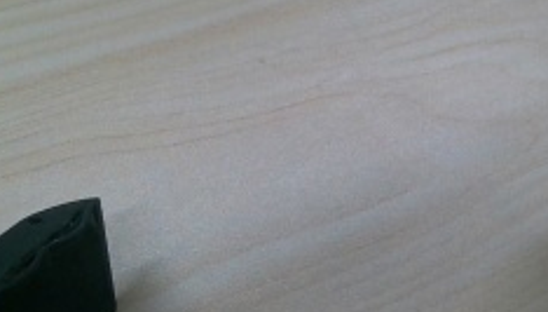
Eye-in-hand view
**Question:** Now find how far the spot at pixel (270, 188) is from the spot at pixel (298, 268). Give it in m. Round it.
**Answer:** 0.02

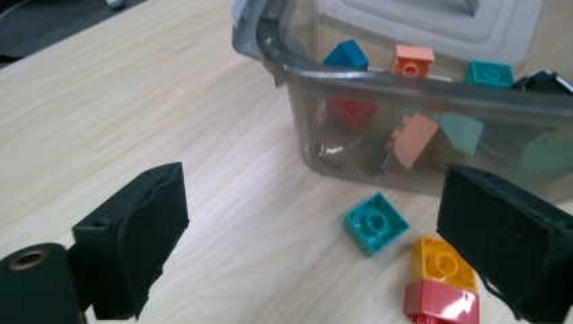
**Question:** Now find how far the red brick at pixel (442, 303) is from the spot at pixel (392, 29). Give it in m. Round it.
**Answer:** 0.27

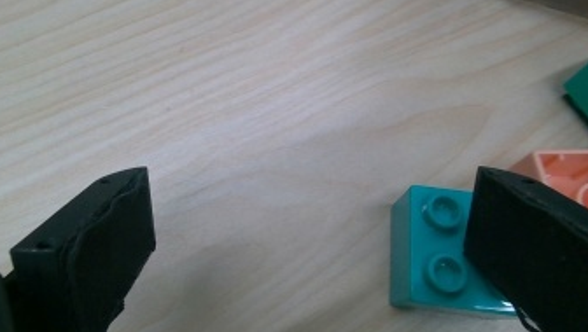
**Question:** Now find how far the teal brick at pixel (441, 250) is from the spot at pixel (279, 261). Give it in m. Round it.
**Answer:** 0.05

